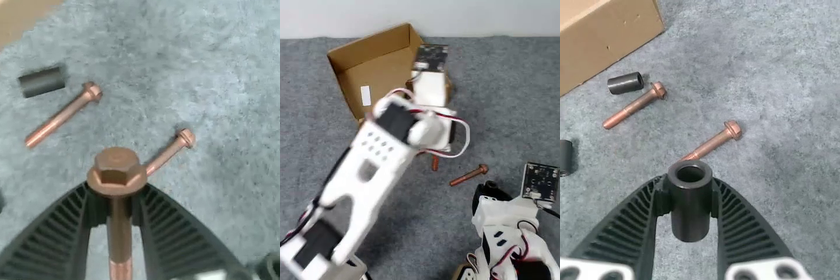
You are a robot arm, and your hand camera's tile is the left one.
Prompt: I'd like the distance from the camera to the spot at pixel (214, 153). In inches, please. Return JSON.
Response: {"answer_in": 12.0}

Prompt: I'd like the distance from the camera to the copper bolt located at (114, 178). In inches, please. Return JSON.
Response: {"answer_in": 4.6}

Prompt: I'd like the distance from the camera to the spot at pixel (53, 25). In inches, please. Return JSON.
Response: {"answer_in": 10.6}

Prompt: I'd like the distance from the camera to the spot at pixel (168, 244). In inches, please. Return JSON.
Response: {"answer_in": 3.6}

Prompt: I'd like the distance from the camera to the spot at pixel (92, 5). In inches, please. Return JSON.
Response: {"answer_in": 10.9}

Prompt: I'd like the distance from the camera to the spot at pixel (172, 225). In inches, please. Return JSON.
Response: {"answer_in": 3.9}

